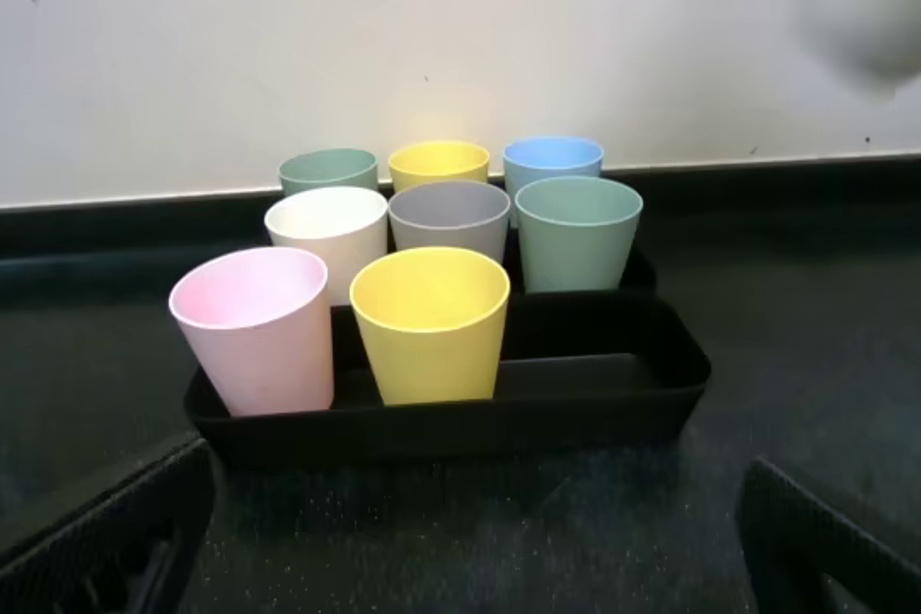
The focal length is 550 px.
the pale pink cup @ (x=248, y=299) horizontal offset from tool tip = 12.2 centimetres left.
left or right from the fingertips to the yellow cup @ (x=430, y=290) = Left.
approach-axis distance from the gripper tips to the pale pink cup @ (x=248, y=299) = 19.4 centimetres.
sideways alignment to the cup-filled tray @ (x=604, y=364) = 8.3 centimetres right.
the mint-green cup @ (x=570, y=227) lateral offset from jaws = 5.5 centimetres right.
TCP to the cup-filled tray @ (x=604, y=364) along tool axis = 22.7 centimetres.
forward distance from the gripper tips along the tool axis to the yellow cup @ (x=430, y=290) = 19.8 centimetres.
